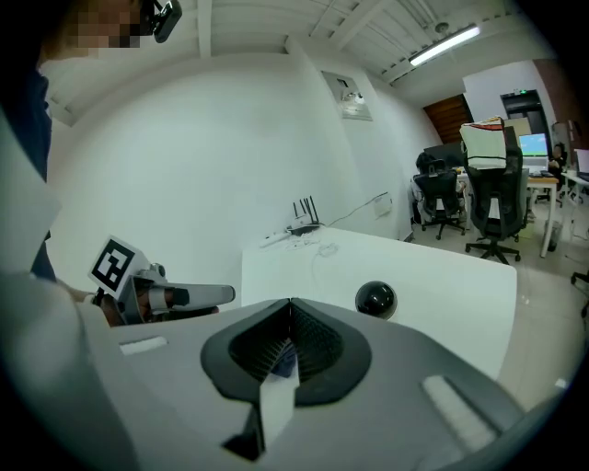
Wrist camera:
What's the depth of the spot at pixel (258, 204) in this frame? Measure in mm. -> 1031 mm.
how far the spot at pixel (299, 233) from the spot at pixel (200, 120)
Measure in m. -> 1.155 m.
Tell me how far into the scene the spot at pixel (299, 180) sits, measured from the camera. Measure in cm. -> 112.9 cm.
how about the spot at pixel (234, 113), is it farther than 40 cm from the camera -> Yes.
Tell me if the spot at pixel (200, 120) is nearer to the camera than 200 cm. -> Yes.
